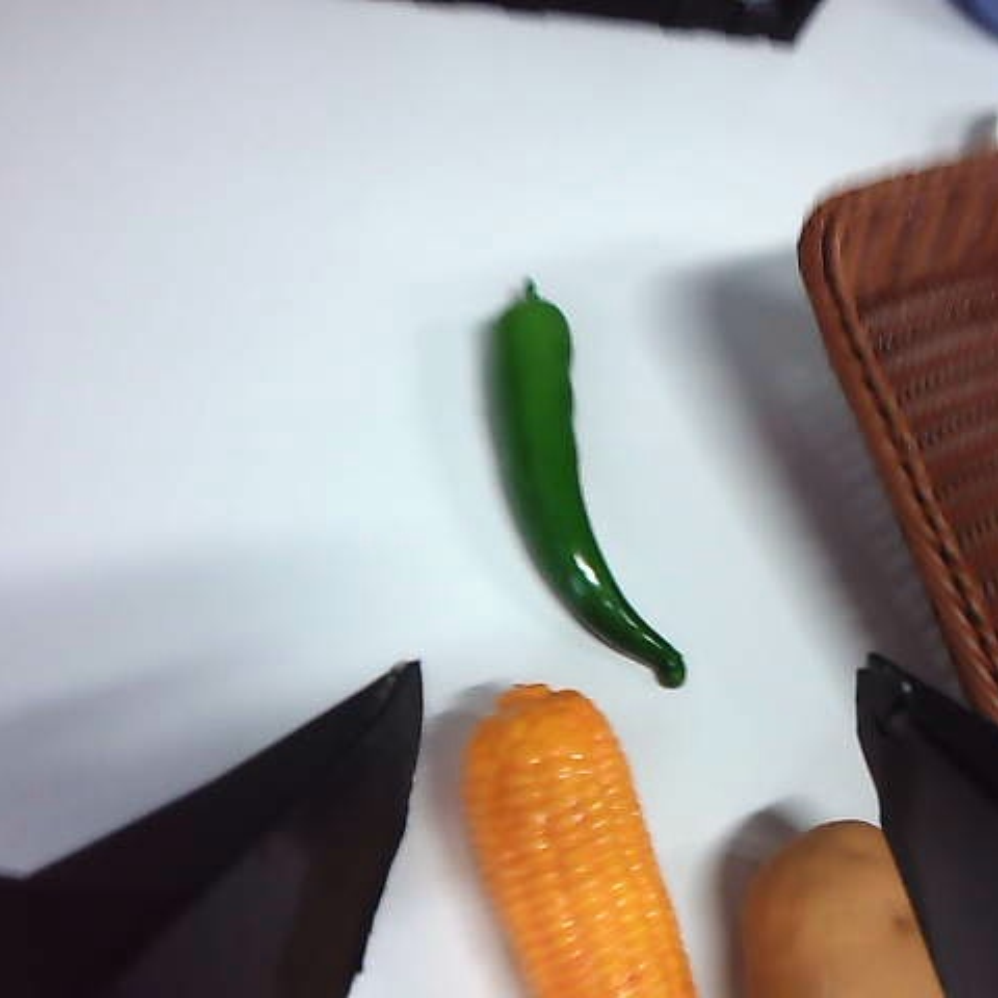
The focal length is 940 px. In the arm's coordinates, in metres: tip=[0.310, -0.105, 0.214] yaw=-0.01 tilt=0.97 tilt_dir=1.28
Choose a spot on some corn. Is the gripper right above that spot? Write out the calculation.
Corn: pixel (558, 832)
Where the gripper would land: (399, 907)
Offset right in the picture ≈ 0.034 m
Offset up in the picture ≈ 0.014 m
Picture right, in the arm's axes = (cos(yaw), sin(yaw)) = (cos(-0.01), sin(-0.01)) = (1.000, -0.010)
Picture up, in the arm's axes = (-sin(yaw), cos(yaw)) = (0.010, 1.000)
Move = offset right × picture right + offset up × picture up = 0.034 × (1.000, -0.010) + 0.014 × (0.010, 1.000) = (0.034, 0.014) m
New position = tip + move = (0.310, -0.105) + (0.034, 0.014) = (0.344, -0.091) m
Length of the move = √(0.034² + 0.014²) = 0.037 m
Lined up (within 0.02 m)? 0.037 ≥ 0.02, so no
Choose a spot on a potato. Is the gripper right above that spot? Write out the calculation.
Potato: pixel (830, 930)
Where the gripper would land: (399, 907)
Offset right in the picture ≈ 0.116 m
Offset up in the picture ≈ -0.007 m
Picture right, in the arm's axes = (cos(yaw), sin(yaw)) = (cos(-0.01), sin(-0.01)) = (1.000, -0.010)
Picture up, in the arm's axes = (-sin(yaw), cos(yaw)) = (0.010, 1.000)
Move = offset right × picture right + offset up × picture up = 0.116 × (1.000, -0.010) + (-0.007) × (0.010, 1.000) = (0.116, -0.008) m
New position = tip + move = (0.310, -0.105) + (0.116, -0.008) = (0.426, -0.113) m
Length of the move = √(0.116² + (-0.008)²) = 0.116 m
Lined up (within 0.02 m)? 0.116 ≥ 0.02, so no
